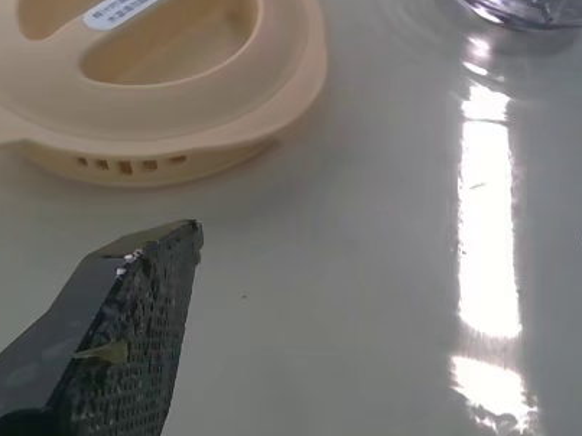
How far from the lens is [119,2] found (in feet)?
0.674

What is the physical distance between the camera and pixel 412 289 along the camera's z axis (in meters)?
0.183

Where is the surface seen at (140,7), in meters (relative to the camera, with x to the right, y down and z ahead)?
(-0.053, -0.075, 0.206)

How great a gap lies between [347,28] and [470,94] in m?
0.063

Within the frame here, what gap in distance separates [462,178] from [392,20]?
0.094 m

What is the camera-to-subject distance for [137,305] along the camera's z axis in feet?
0.247

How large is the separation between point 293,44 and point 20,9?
9.6 cm

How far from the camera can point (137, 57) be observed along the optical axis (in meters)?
0.209

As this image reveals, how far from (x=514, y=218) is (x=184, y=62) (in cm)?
13.5

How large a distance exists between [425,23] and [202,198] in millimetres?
142

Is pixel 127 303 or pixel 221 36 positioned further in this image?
pixel 221 36

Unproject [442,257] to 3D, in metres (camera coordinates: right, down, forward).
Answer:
(0.051, 0.013, 0.190)

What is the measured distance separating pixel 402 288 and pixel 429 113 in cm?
8.1

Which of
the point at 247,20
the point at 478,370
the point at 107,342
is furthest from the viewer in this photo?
the point at 247,20

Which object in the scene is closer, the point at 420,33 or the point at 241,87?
the point at 241,87

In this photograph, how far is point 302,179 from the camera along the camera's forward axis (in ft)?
0.663

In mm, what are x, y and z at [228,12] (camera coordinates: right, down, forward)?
(-25, -83, 231)

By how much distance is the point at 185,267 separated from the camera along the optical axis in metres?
0.097

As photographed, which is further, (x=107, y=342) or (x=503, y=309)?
(x=503, y=309)

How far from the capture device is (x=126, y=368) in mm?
71

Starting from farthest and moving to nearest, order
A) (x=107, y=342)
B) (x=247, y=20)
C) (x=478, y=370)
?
(x=247, y=20)
(x=478, y=370)
(x=107, y=342)

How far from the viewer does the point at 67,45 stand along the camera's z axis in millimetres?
195

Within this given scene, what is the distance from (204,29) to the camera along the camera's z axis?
22.6cm
